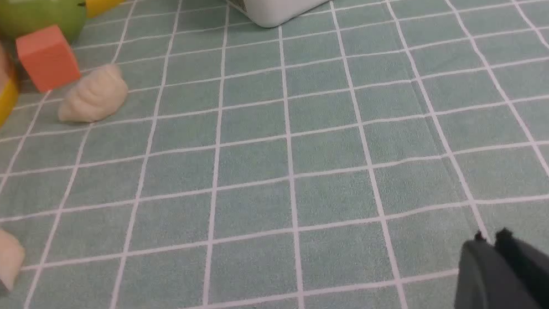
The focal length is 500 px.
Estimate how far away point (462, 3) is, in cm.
42.2
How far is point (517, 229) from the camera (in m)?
0.258
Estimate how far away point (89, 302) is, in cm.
26.6
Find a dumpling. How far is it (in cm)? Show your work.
Location: (95, 98)
Edges: (58, 116), (123, 81)
Apparent size = sqrt((123 - 58)^2 + (116 - 81)^2) = 74 px
Real size: about 5.6 cm
Distance from the camera = focal length * real size / apparent size = 500 * 5.6 / 74 = 37.8 cm
